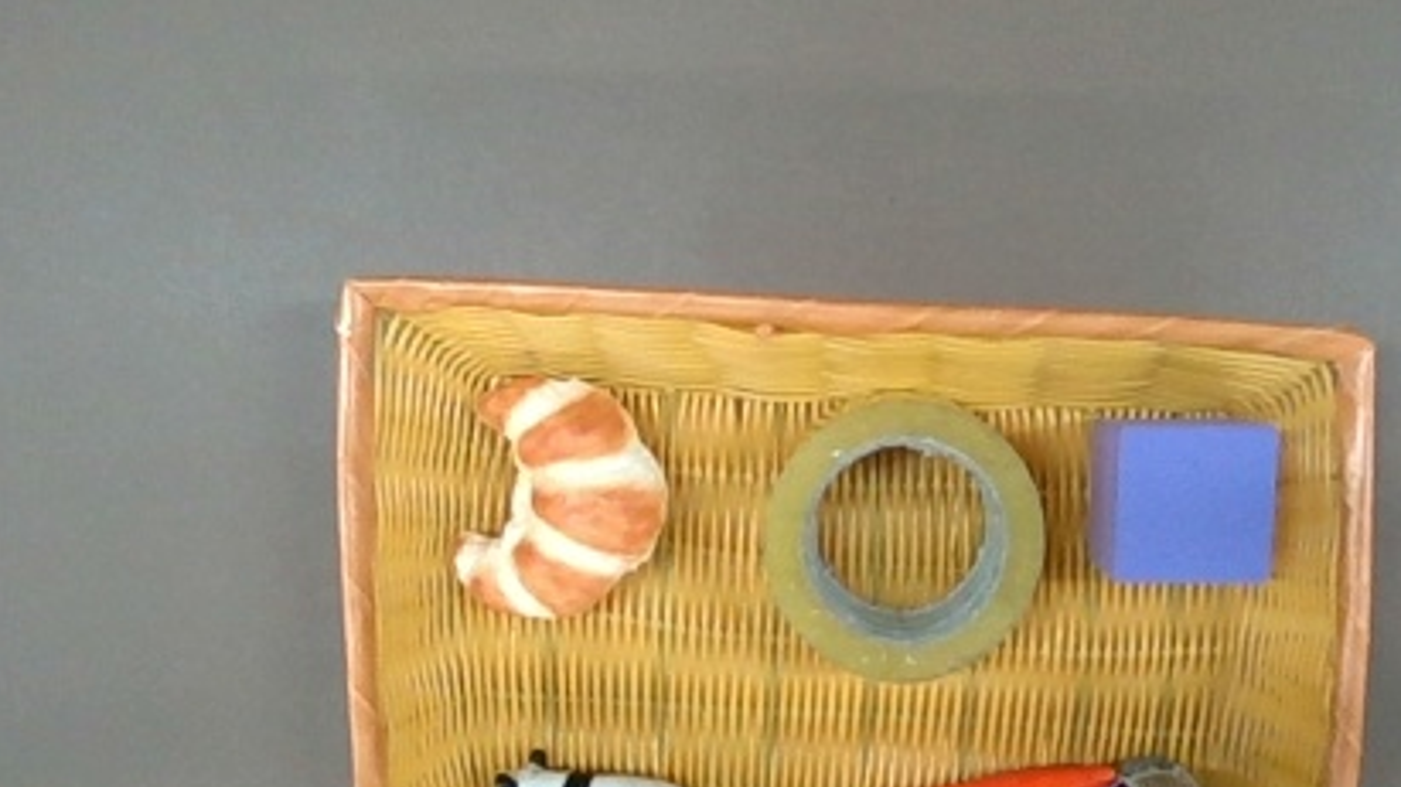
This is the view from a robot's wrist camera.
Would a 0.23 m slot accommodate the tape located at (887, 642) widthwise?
yes
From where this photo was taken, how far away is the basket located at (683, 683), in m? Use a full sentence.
Seen from the camera, the basket located at (683, 683) lies at a depth of 0.582 m.
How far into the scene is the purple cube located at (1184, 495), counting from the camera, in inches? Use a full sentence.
The distance between the lens and the purple cube located at (1184, 495) is 19.8 in.
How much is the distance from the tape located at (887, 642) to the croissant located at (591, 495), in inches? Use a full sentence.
The distance separating the tape located at (887, 642) and the croissant located at (591, 495) is roughly 5.1 in.
